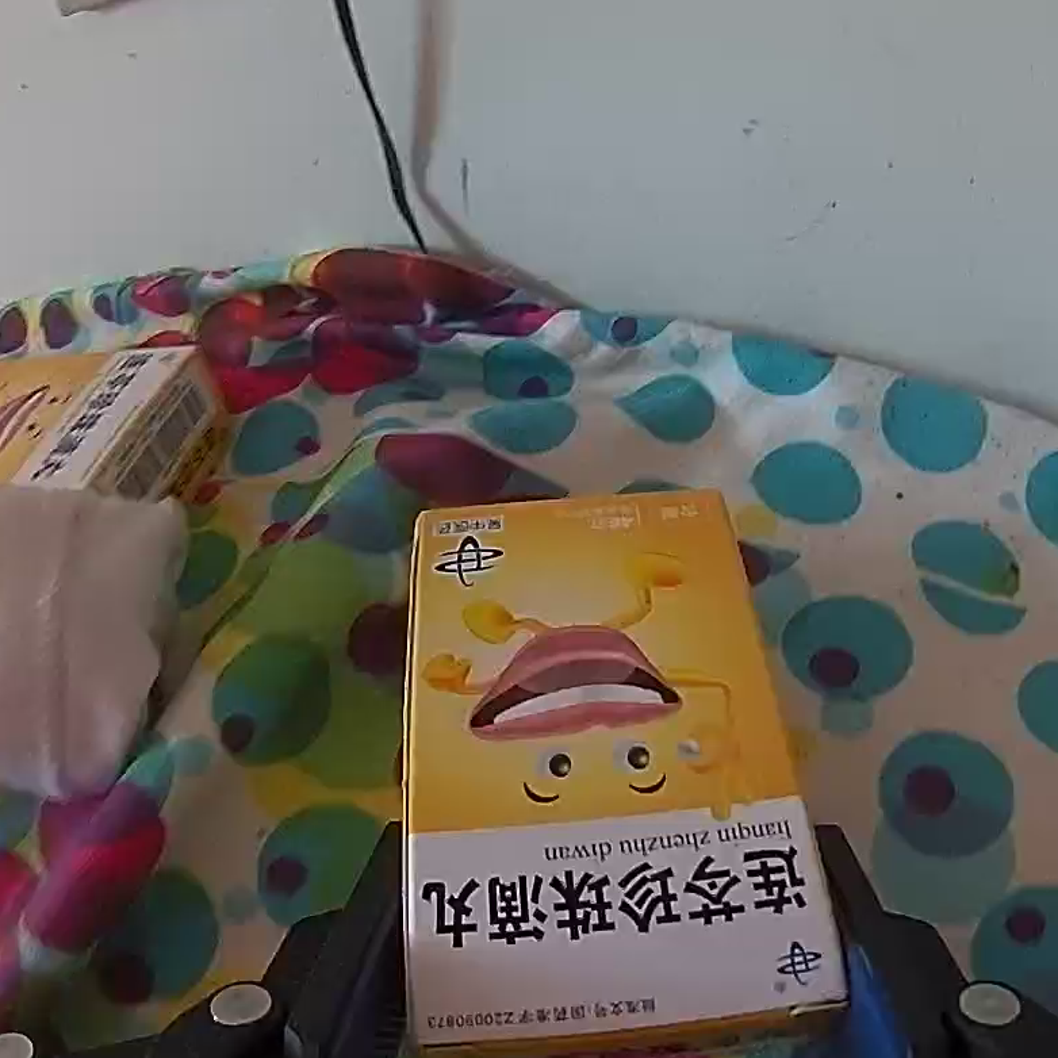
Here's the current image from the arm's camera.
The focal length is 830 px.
How wide does the hand have to open to take the yellow box @ 609,846 (millimetres)?
Answer:
About 50 mm, judging by the image.
Depth-wise, the yellow box @ 609,846 or the polka-dot cloth: which comes first?
Answer:
It's the yellow box.
